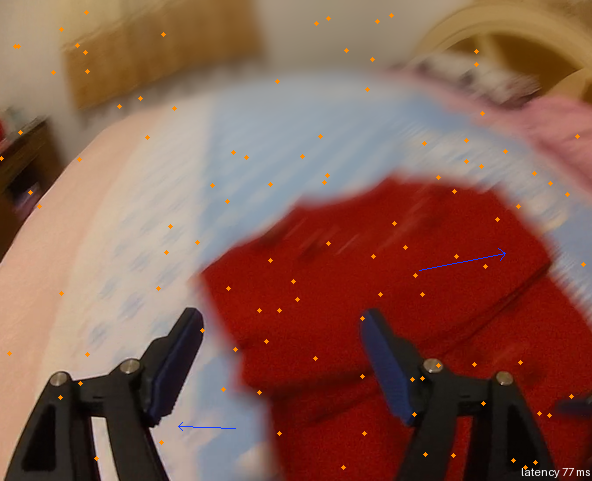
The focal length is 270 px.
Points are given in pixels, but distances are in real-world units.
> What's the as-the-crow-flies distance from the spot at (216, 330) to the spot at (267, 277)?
About 0.076 m
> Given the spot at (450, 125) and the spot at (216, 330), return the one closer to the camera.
The spot at (216, 330)
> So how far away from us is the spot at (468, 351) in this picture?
About 0.186 m
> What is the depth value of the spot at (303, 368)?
About 0.179 m
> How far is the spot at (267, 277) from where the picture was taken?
About 0.277 m
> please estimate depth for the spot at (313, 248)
About 0.306 m
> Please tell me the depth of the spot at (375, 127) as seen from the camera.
About 0.548 m
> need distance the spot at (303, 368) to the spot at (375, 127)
About 0.535 m
